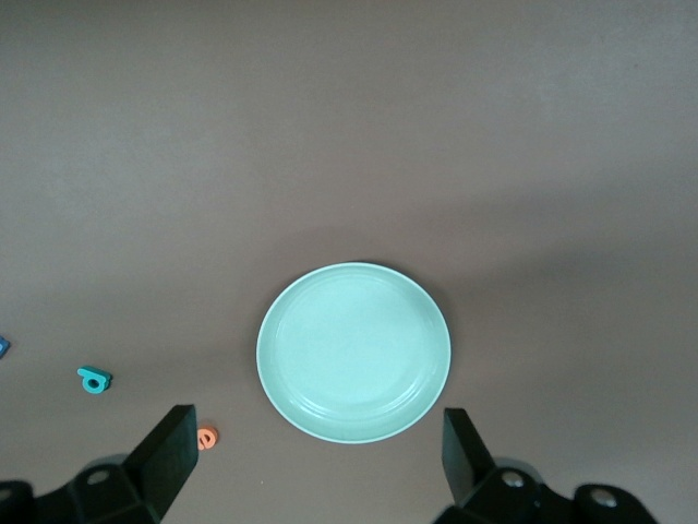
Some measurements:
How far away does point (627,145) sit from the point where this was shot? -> Roughly 41.0 cm.
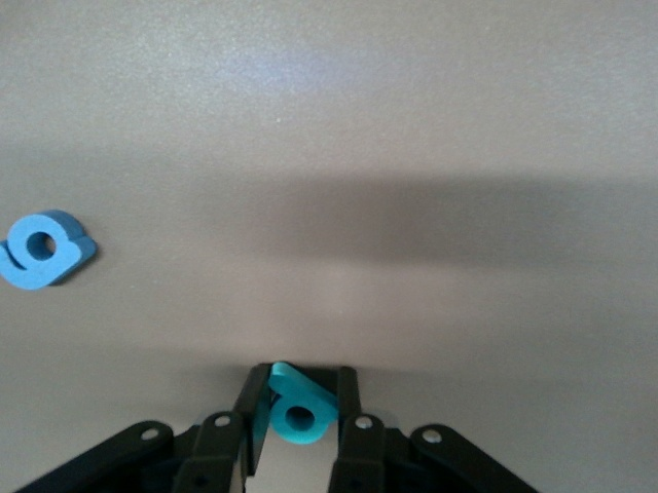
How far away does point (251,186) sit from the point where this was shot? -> Roughly 13.9 cm.
